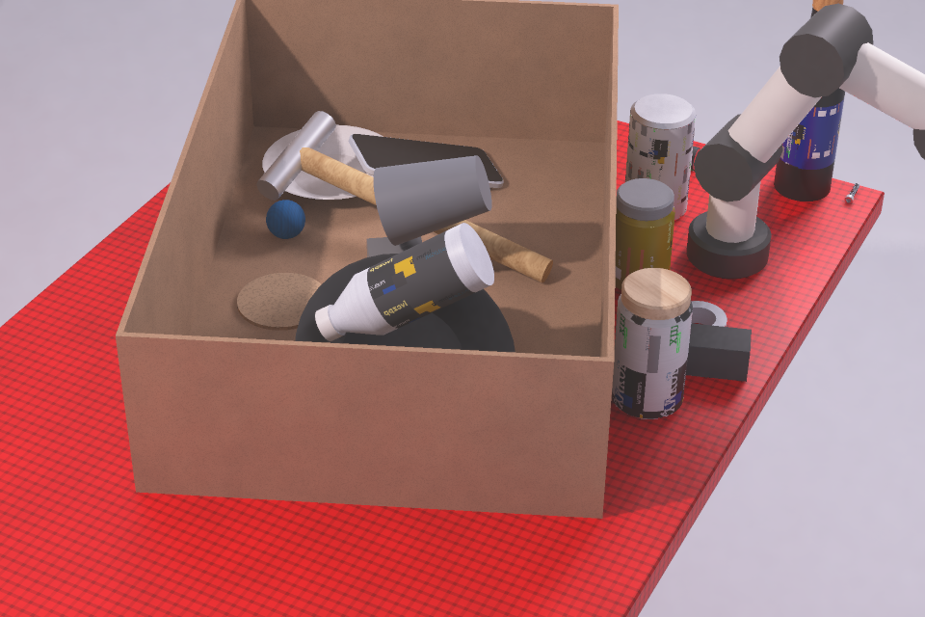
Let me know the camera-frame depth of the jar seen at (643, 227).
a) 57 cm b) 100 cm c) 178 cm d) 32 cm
c)
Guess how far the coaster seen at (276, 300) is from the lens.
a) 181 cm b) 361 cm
a)
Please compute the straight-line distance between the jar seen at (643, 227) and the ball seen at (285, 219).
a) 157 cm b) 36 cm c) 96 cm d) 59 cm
b)
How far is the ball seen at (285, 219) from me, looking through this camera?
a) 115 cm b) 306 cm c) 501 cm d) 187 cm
d)
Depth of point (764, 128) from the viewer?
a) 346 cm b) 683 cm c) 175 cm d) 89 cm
c)
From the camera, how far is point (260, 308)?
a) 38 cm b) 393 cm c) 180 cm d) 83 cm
c)
